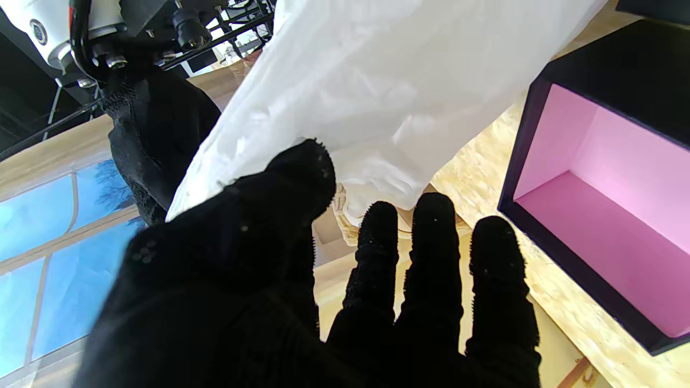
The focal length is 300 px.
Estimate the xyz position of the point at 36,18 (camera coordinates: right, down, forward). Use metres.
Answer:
(-0.157, -0.093, 0.148)

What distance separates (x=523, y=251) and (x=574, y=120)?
22.7 cm

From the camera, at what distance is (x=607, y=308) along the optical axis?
185 mm

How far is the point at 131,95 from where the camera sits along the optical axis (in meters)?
0.169

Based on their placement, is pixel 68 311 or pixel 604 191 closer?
pixel 604 191

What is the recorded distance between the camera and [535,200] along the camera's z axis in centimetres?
24.2

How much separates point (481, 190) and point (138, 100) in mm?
392

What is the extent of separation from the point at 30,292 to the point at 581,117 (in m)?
0.907

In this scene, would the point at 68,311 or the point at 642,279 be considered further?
the point at 68,311

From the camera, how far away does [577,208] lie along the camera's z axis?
0.231m

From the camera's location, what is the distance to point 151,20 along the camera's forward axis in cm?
14.9

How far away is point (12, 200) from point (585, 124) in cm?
124.7

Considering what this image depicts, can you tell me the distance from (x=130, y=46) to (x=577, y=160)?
0.329 meters

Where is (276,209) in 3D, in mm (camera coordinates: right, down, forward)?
(-15, 2, 68)

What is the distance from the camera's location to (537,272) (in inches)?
14.68

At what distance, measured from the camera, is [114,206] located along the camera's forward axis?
0.705m

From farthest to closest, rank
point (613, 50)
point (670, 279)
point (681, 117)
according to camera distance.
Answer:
point (670, 279) > point (613, 50) > point (681, 117)

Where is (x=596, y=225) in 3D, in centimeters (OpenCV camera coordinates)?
(19.2, 2.0, 22.0)

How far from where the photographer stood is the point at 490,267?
11.2 centimetres

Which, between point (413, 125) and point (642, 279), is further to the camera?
point (642, 279)

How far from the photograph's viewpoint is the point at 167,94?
0.577 ft

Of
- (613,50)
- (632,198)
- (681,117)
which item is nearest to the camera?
(681,117)

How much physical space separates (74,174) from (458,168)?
1003mm
